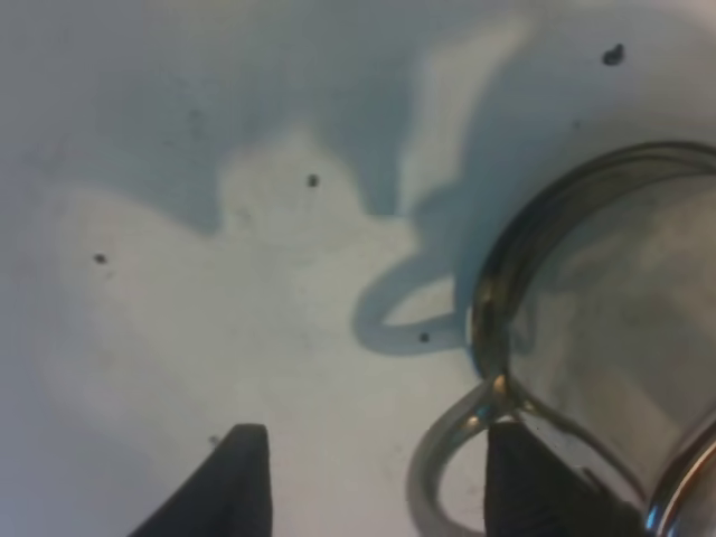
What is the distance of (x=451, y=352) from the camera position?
7.96 inches

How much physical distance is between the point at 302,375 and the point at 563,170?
0.305ft

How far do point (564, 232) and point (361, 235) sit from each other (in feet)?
0.179

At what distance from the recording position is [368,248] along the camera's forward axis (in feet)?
0.606

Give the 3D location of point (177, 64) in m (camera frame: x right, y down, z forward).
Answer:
(-0.042, -0.047, 0.160)

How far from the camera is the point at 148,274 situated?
0.597ft

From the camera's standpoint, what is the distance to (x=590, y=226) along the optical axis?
183 millimetres

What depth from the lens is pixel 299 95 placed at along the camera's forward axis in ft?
0.543

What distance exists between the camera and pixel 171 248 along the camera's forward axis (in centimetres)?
18.0

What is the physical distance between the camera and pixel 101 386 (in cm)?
19.6

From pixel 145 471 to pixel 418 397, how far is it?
0.087 m

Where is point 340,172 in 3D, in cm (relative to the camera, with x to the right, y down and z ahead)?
(-0.4, -2.4, 17.5)

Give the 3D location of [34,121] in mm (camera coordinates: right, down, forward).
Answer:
(-76, -34, 163)

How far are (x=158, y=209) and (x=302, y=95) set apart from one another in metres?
0.047

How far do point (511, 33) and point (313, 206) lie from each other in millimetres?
64

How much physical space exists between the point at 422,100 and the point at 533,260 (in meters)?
0.054

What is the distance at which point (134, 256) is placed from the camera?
17.9cm

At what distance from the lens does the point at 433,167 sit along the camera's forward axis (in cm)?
17.6
